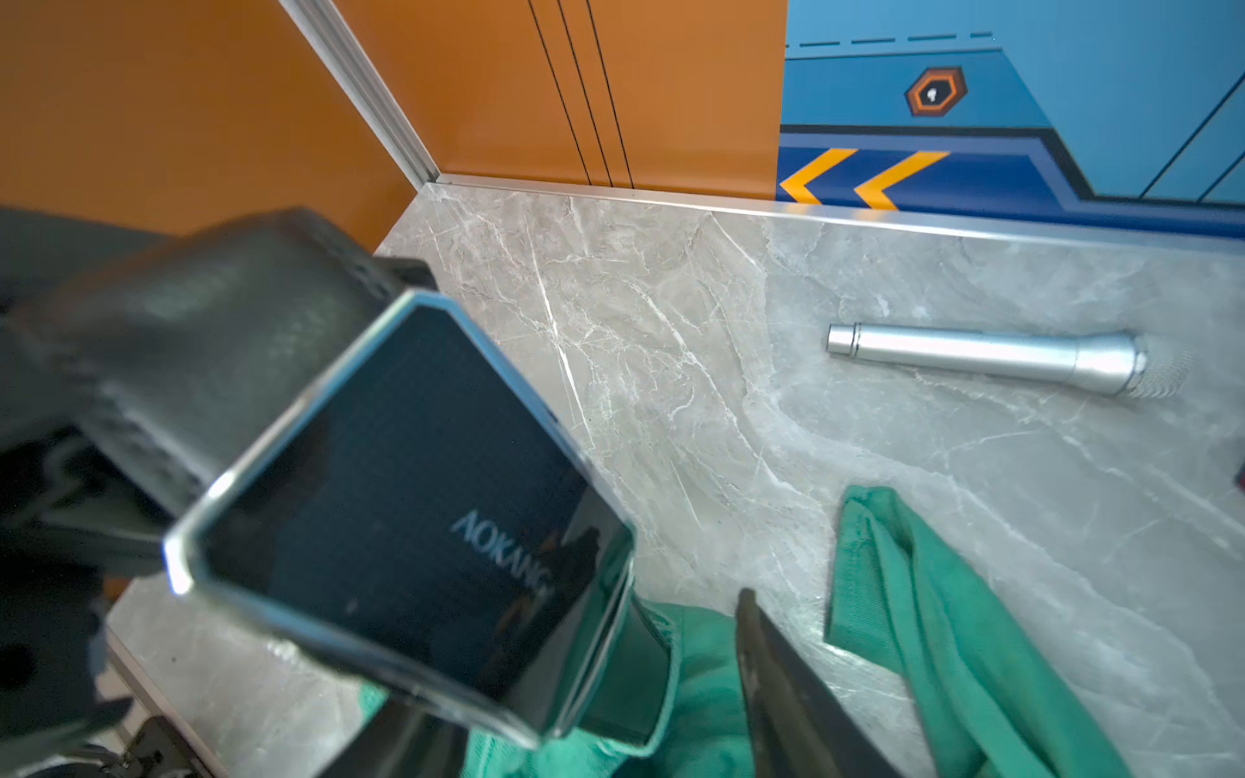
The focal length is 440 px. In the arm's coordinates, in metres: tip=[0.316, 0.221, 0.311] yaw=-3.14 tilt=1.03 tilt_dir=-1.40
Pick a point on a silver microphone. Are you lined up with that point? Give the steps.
Silver microphone: pixel (1117, 363)
Where the gripper would land, going straight down: (712, 654)
Error right in the picture ≈ 0.318 m
Error up in the picture ≈ 0.174 m
Picture right, in the arm's axes = (cos(yaw), sin(yaw)) = (cos(-3.14), sin(-3.14)) = (-1.000, -0.002)
Picture up, in the arm's axes = (-sin(yaw), cos(yaw)) = (0.002, -1.000)
Move = error right × picture right + error up × picture up = 0.318 × (-1.000, -0.002) + 0.174 × (0.002, -1.000) = (-0.318, -0.175) m
Goal = tip + move = (0.316, 0.221) + (-0.318, -0.175) = (-0.002, 0.046) m
Distance to move = √((-0.318)² + (-0.175)²) = 0.363 m
Lined up (within 0.02 m)? 0.363 ≥ 0.02, so no
